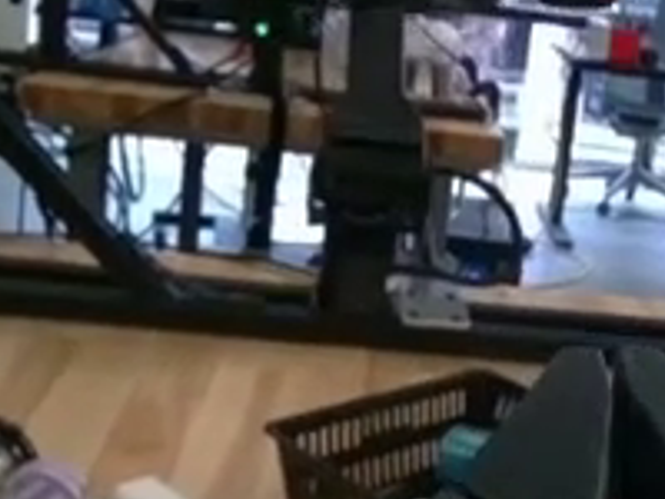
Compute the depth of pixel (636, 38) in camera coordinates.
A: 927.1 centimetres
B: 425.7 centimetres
B
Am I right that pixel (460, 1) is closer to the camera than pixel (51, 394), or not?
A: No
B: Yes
B
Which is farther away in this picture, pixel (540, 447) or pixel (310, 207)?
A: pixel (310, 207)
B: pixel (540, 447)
A
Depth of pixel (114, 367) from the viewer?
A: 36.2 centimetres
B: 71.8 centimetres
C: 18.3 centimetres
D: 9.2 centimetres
B
